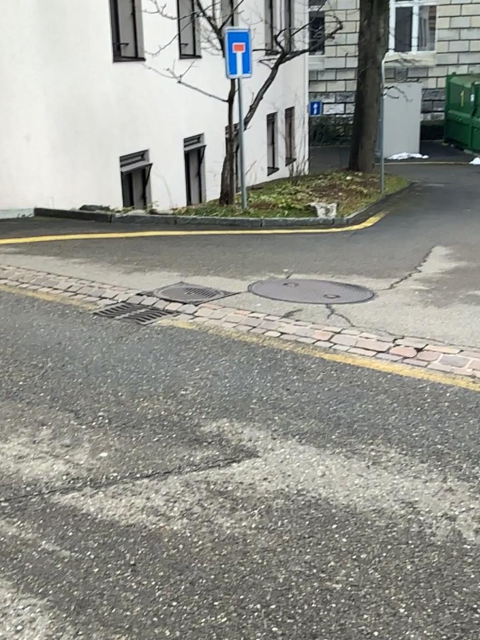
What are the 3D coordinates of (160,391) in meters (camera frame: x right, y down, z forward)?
(-0.40, 0.36, 4.47)

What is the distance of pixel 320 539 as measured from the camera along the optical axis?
3.14 m

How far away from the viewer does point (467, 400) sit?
442 cm

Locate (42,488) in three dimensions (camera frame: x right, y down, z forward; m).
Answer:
(-0.77, 0.66, 3.48)

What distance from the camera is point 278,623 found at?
8.77ft

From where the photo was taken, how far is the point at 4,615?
2.68 meters

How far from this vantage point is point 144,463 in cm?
371

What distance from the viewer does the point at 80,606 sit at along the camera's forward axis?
8.96 ft

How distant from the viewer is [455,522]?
3.26 m

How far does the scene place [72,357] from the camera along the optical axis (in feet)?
16.2

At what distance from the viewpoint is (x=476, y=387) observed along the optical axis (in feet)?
15.0

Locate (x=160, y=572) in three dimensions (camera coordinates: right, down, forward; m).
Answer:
(-0.26, 0.83, 2.92)
